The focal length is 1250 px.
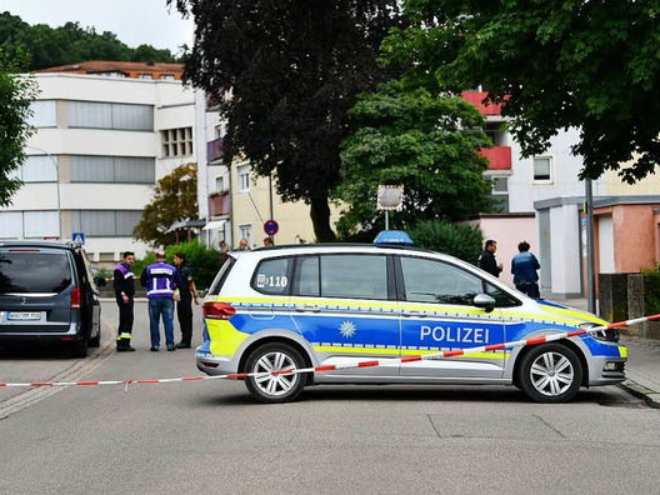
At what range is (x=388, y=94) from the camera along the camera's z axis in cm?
4003

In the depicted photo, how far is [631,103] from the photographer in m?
16.9

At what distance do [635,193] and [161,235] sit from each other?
3371 centimetres

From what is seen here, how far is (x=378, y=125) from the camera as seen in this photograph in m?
40.0

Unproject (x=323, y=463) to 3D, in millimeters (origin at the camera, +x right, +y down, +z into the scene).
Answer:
(-50, 1559, 9039)

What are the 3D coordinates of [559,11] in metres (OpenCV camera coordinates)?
(3.00, -3.09, 16.37)

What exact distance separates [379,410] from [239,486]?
4.50 metres

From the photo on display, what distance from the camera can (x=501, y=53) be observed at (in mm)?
17056

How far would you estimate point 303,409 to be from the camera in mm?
12602

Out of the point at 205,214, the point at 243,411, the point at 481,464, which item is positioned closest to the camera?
the point at 481,464

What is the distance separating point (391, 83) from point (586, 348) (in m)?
26.5

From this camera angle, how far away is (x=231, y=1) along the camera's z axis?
126ft

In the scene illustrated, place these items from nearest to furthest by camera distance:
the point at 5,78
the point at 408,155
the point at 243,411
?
the point at 243,411
the point at 5,78
the point at 408,155

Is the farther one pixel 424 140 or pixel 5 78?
pixel 424 140

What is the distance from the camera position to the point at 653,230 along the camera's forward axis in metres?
32.8

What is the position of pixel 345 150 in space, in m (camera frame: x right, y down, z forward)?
(0.49, -3.05, 39.40)

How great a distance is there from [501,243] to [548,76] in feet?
83.7

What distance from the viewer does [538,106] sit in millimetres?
18303

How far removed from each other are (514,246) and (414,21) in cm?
2408

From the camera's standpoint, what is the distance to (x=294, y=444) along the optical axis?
10024 mm

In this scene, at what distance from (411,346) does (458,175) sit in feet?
90.8

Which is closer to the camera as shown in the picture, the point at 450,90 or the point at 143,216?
the point at 450,90
